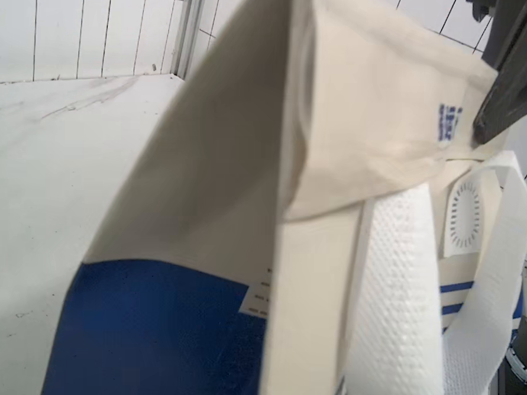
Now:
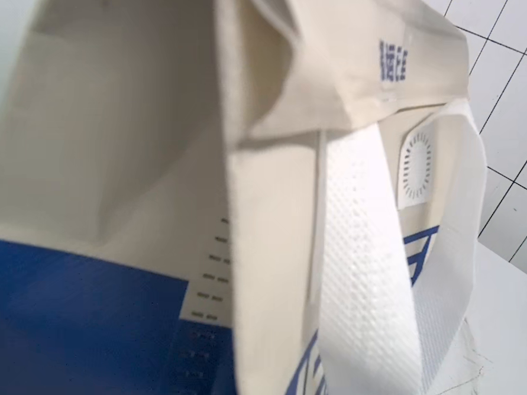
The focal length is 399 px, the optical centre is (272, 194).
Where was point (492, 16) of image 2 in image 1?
out of view
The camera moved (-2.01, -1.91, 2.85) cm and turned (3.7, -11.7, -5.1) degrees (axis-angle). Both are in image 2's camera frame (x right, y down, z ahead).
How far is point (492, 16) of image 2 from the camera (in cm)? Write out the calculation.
In image 1: out of view, so can't triangulate
Depth ~ 61.8 cm
